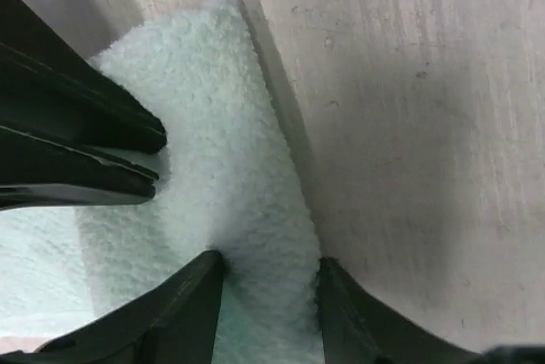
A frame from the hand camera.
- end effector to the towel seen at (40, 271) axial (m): 0.03
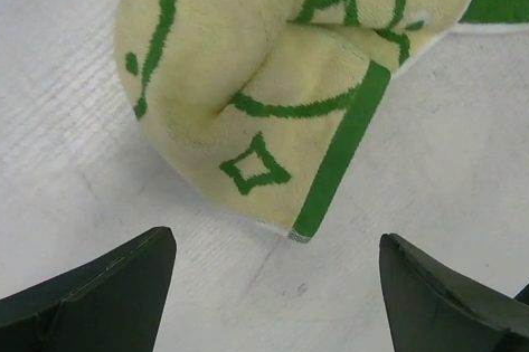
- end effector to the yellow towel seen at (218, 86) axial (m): 0.10
